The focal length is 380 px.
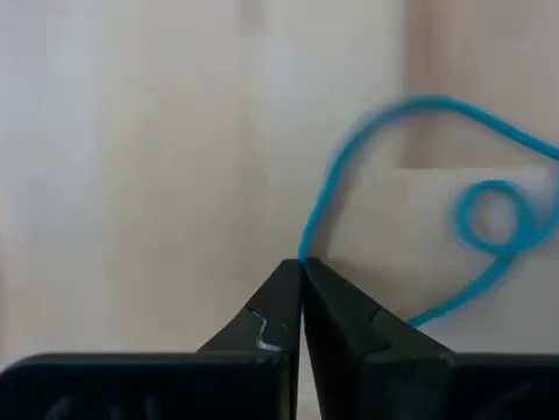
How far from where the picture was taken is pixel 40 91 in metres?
0.106

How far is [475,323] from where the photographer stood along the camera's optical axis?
4.12 inches

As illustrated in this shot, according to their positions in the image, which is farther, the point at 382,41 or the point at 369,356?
the point at 382,41

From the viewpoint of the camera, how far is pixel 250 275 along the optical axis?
10.7cm

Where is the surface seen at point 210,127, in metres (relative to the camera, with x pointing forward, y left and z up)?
(0.104, 0.019, 0.023)

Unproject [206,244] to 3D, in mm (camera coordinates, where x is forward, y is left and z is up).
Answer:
(107, 21, -10)

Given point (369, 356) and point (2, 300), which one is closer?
point (369, 356)

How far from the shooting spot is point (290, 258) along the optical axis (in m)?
0.105

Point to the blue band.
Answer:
[306, 238]

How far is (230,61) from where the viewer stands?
0.102 meters

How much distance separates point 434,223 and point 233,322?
0.064 meters

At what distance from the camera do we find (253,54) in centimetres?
10.1

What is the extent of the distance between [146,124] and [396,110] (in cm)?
6.9

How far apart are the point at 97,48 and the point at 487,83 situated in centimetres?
10.6

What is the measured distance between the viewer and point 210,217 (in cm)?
10.6

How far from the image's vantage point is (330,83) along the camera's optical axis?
10.1cm

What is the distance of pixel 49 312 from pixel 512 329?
0.135m
